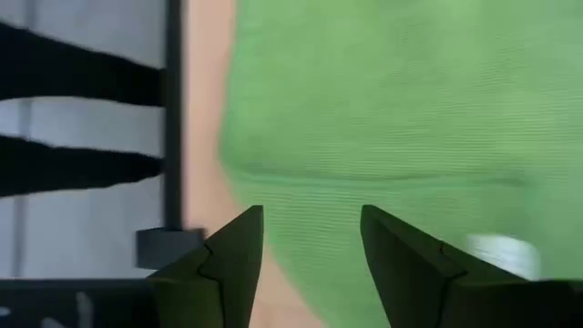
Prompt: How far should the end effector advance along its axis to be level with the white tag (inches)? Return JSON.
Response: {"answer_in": 0.5}

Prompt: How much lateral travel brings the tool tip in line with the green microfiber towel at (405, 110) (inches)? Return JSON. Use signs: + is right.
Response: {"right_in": 1.9}

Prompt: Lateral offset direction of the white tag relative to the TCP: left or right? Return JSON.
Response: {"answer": "right"}

